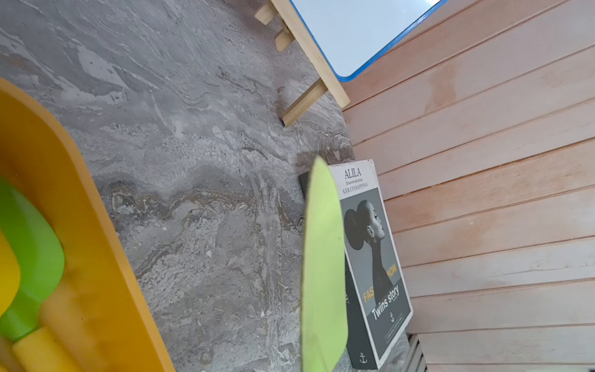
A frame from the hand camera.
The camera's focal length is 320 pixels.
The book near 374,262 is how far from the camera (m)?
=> 0.466
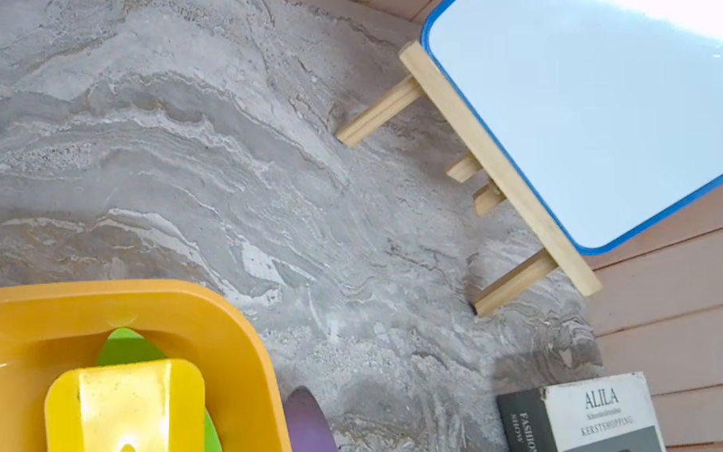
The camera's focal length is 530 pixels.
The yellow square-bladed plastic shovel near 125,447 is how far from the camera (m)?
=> 0.211
